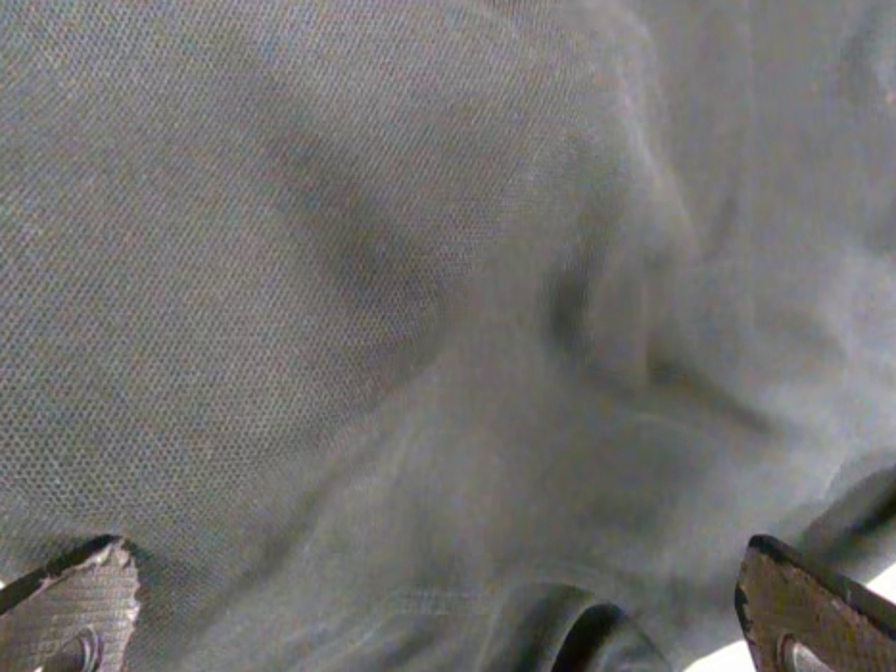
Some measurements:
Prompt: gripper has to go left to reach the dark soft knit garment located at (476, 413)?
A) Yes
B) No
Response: B

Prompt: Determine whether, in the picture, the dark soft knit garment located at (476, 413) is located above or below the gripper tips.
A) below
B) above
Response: B

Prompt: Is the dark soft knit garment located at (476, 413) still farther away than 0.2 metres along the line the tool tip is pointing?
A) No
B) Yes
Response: A

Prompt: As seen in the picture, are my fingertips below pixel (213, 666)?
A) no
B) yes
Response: A

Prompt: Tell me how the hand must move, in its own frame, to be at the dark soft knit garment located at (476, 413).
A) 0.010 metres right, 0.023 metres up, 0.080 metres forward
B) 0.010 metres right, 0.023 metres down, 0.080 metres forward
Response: B

